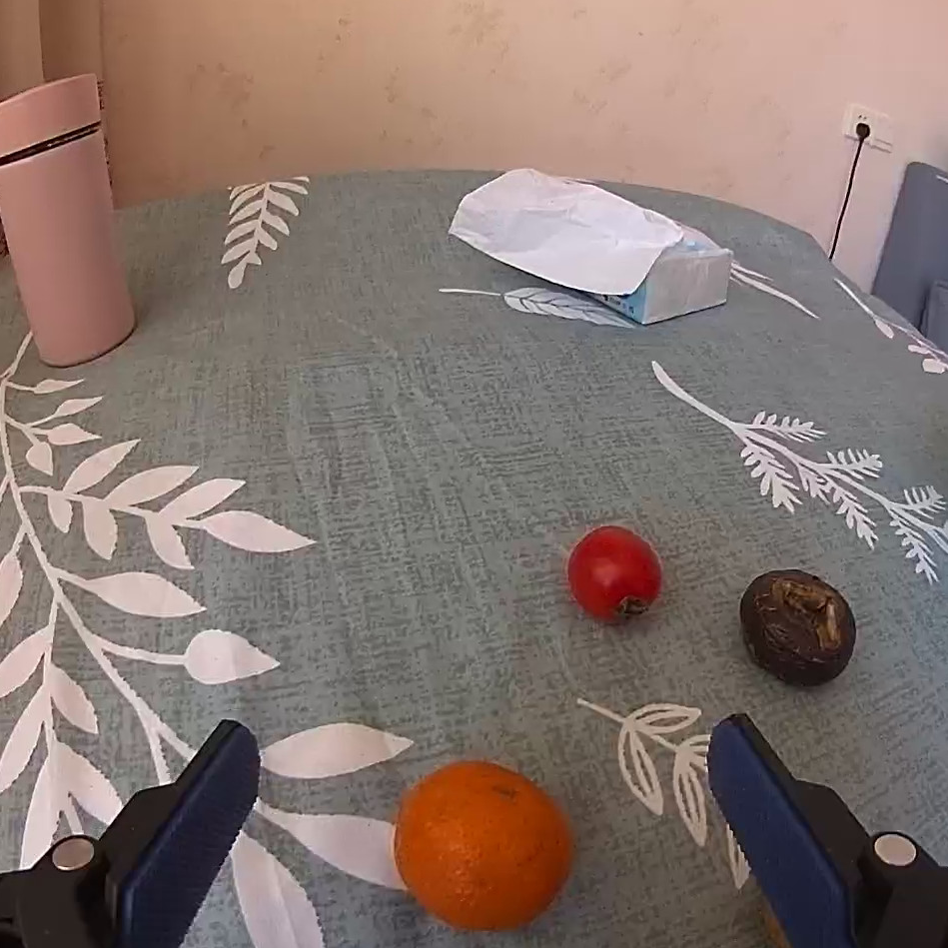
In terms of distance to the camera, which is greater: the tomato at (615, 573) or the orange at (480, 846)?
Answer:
The tomato, by depth.
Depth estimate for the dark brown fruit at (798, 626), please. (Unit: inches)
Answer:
It's about 6.6 in away.
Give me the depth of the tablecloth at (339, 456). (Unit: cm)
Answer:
Close to 23.2 cm.
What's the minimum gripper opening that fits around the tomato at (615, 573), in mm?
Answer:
Around 29 mm, I'd say.
